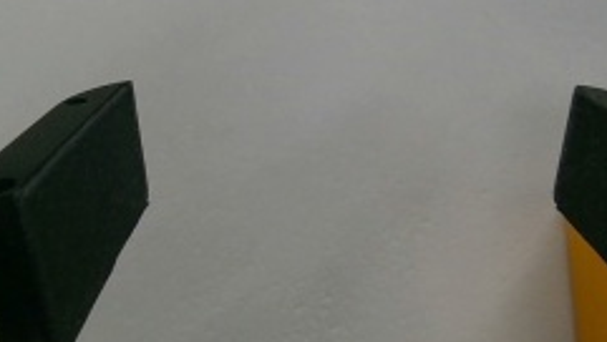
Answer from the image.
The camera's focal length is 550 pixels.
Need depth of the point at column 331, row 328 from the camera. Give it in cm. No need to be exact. About 17 centimetres.
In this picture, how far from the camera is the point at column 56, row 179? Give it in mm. 77 millimetres.
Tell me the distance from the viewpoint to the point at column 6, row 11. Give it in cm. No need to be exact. 21 centimetres or so.
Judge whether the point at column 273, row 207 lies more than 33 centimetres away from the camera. No.
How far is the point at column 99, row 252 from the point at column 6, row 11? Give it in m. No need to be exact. Approximately 0.17 metres.
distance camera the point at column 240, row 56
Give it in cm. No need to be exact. The point at column 240, row 56 sits about 21 centimetres away.
